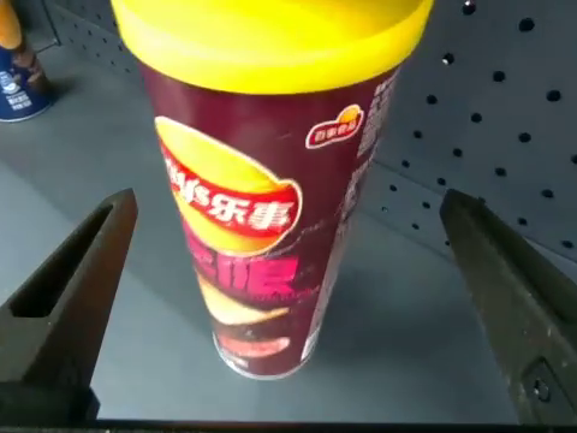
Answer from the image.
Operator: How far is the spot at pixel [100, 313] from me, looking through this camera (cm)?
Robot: That's 9.3 centimeters.
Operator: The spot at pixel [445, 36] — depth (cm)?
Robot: The depth is 21.9 centimeters.
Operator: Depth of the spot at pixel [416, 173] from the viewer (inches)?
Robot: The spot at pixel [416, 173] sits about 10.9 inches away.
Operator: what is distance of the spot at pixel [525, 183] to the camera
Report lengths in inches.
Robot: I'd estimate 9.4 inches.
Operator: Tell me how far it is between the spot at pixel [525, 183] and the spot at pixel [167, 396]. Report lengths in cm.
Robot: 24.1 centimeters
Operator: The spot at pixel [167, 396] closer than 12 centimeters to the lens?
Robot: No
